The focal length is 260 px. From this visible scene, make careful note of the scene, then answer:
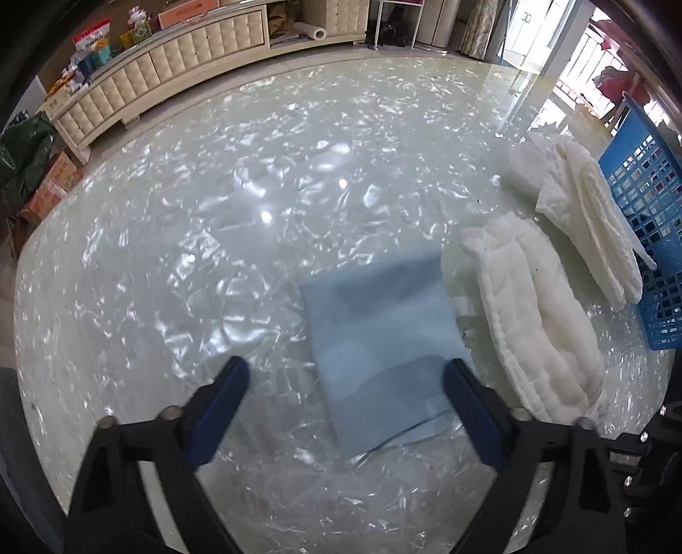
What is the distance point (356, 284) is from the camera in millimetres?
116

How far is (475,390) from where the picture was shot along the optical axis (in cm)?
8.0

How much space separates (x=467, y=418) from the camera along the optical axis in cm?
8.0

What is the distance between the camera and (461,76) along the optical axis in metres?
0.228

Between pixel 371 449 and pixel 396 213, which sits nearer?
pixel 371 449

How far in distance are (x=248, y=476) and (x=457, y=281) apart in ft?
0.488

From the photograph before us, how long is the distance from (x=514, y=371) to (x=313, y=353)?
0.319ft

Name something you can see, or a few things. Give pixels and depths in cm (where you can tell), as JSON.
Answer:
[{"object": "padded cream cabinet", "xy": [170, 64]}, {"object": "towel", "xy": [592, 212]}, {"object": "round table", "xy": [170, 255], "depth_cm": 12.9}, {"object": "folded light-blue cloth", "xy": [379, 349], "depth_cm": 11.3}]

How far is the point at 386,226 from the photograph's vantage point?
0.142m

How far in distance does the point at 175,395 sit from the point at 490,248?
180 mm

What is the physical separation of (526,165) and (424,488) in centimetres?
22.4

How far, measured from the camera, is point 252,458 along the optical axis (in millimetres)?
99

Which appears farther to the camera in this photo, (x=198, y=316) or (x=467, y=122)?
(x=467, y=122)

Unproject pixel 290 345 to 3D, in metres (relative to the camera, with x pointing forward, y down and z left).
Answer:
(0.118, 0.028, 0.025)

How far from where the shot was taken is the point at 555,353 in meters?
0.100

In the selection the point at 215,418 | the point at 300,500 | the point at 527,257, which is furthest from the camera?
the point at 527,257

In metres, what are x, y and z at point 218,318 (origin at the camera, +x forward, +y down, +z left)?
(0.120, 0.016, 0.063)

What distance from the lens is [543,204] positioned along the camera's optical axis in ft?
0.442
